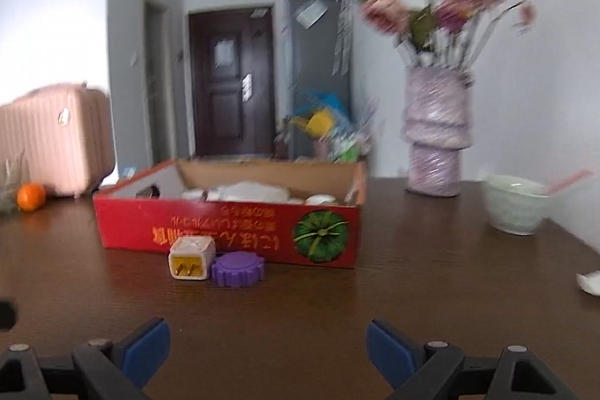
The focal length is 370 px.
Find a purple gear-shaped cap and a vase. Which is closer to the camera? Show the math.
Purple gear-shaped cap: at (239, 269), depth ≈ 35.2 cm
Vase: at (436, 120), depth ≈ 56.1 cm
Depths: 35.2 < 56.1
Answer: purple gear-shaped cap
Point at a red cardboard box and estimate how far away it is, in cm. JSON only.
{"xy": [294, 234], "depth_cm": 37.5}
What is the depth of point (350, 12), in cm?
260.9
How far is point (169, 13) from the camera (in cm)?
372.1
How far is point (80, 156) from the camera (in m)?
0.66
